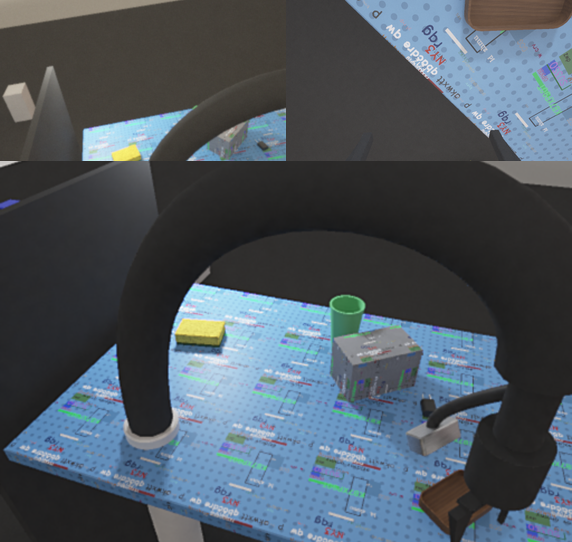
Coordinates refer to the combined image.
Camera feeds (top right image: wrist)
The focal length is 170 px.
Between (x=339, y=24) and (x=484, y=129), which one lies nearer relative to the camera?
(x=484, y=129)

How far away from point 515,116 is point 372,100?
113.7 cm

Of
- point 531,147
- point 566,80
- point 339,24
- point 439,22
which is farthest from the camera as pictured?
point 339,24

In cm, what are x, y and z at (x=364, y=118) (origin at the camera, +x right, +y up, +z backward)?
(-50.8, -30.1, -131.5)

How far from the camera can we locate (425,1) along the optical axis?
161 millimetres

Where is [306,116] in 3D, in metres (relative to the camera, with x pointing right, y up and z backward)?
(-0.948, -0.277, -1.287)

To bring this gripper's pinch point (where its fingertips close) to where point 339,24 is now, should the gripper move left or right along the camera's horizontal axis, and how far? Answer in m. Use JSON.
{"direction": "left", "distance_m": 0.522}

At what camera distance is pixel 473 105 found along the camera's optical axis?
8.83 inches

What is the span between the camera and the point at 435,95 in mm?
1225

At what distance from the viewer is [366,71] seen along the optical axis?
1.115 meters

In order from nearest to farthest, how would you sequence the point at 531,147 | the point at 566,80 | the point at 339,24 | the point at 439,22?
the point at 439,22 < the point at 566,80 < the point at 531,147 < the point at 339,24

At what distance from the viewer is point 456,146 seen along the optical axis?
4.924ft

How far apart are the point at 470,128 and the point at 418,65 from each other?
1329mm

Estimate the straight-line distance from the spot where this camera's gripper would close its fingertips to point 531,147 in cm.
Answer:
24.2

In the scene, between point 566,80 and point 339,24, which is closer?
point 566,80

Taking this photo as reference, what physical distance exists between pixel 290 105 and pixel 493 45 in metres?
1.528

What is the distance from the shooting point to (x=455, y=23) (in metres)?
0.172

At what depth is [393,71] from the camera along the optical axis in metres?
1.120

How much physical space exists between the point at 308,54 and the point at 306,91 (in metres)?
0.298

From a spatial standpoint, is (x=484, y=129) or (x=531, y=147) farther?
(x=531, y=147)

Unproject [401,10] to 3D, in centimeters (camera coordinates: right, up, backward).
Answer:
(-2.7, 6.9, -16.4)

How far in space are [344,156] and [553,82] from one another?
1743 millimetres

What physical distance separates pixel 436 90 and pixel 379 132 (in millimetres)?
617

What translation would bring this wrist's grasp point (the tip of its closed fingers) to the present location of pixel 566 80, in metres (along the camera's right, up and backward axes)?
(0.170, 0.034, -0.104)

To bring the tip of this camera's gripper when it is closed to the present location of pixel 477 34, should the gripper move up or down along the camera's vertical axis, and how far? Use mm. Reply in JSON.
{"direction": "up", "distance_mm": 83}

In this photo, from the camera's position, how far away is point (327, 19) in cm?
95.0

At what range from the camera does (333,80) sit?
114.0cm
